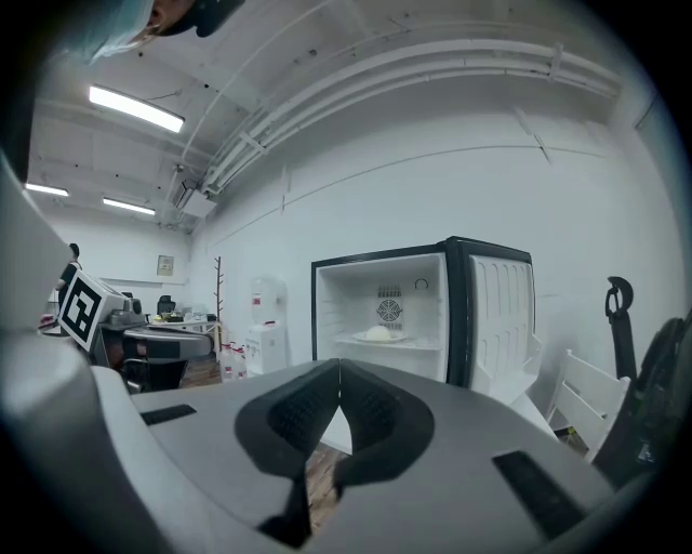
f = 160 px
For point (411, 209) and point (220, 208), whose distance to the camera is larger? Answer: Point (220, 208).
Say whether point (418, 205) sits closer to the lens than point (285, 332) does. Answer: Yes.
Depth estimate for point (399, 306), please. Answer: ~574 mm.
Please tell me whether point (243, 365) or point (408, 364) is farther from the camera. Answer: Point (243, 365).
